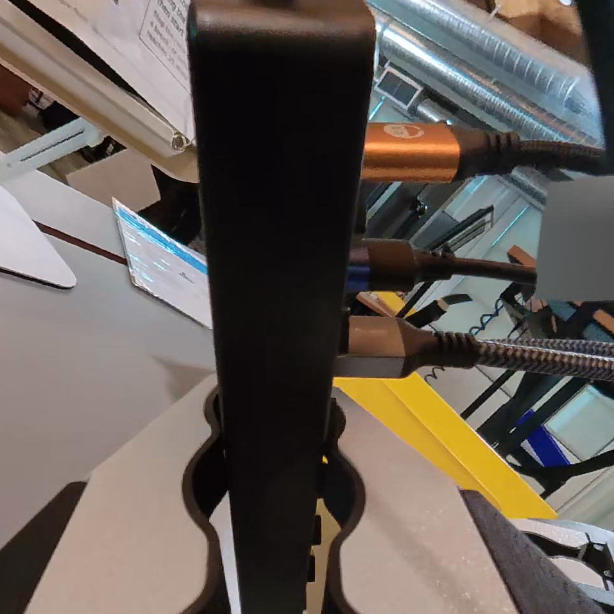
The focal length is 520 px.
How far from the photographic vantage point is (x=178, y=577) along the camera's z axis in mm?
67

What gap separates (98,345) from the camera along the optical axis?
1.213 feet

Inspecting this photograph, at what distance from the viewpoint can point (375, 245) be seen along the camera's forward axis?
0.110 meters

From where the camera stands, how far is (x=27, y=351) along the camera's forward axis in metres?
0.302

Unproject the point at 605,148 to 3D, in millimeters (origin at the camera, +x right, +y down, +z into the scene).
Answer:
(31, -15, 60)

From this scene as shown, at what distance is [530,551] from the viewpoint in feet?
0.246

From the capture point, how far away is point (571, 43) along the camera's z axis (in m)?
5.568

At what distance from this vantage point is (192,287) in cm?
67.0

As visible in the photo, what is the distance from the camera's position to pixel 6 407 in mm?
247

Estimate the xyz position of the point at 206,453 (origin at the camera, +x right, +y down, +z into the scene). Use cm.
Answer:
(-2.0, 3.0, 9.7)

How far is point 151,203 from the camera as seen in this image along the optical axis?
271.0cm

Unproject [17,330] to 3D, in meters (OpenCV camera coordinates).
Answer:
(-0.179, 0.019, 0.316)
